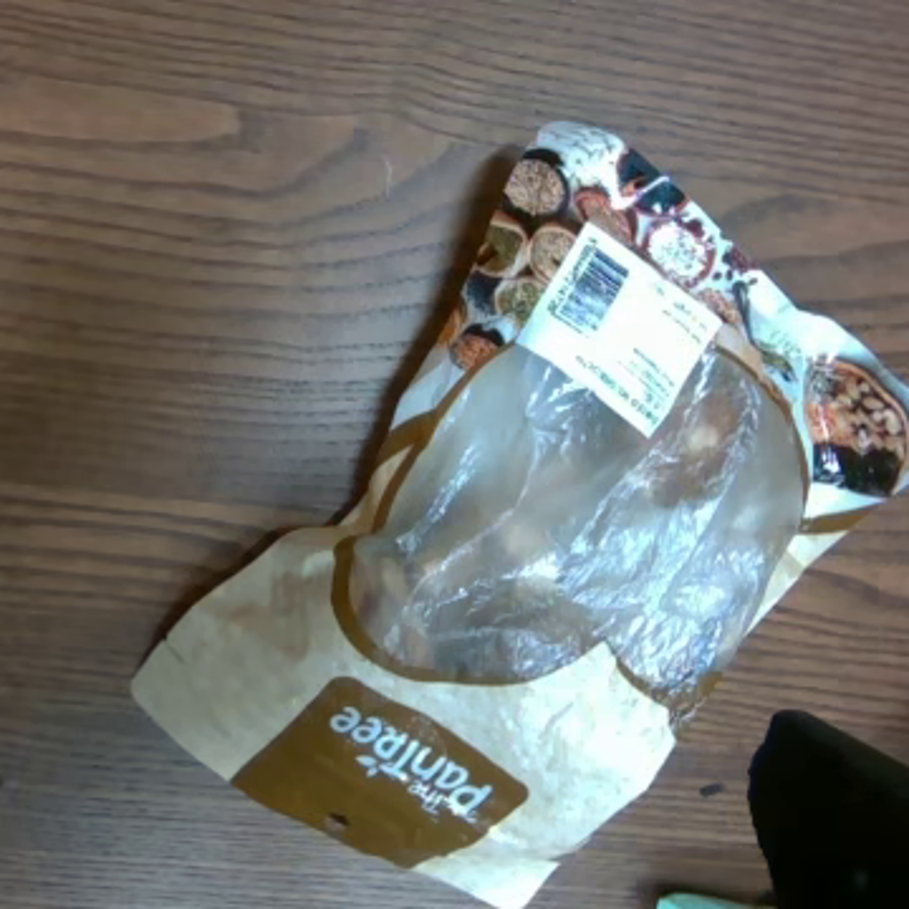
**my fingertips and the bag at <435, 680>: how far apart?
(1) 0.131 m (2) 0.035 m (3) 0.067 m**
1

**If I wanted my jaws lined up with the white label at <619, 329>, how far would I slide sideways?
(1) 0.070 m to the left (2) 0.070 m to the right**
2

**If the hand keeps moving straight where it points, how far until the fingertips are level with the white label at <619, 329>?
(1) 0.263 m (2) 0.943 m (3) 0.498 m (4) 0.139 m**
4

